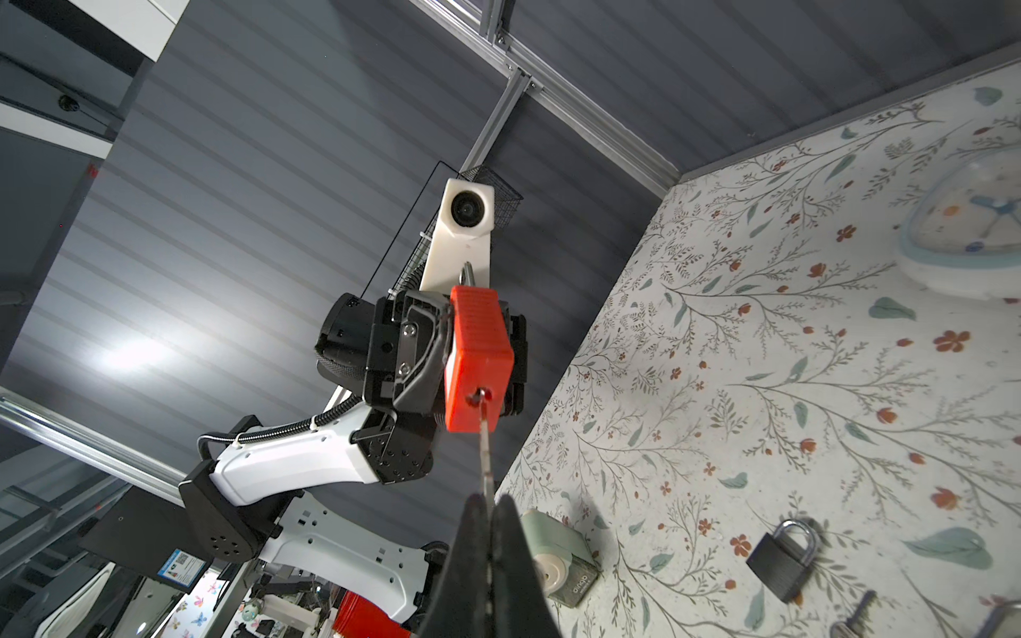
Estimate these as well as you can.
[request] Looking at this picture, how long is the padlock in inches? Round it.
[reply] Roughly 2 in
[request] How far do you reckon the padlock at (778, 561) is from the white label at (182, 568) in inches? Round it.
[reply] Roughly 40 in
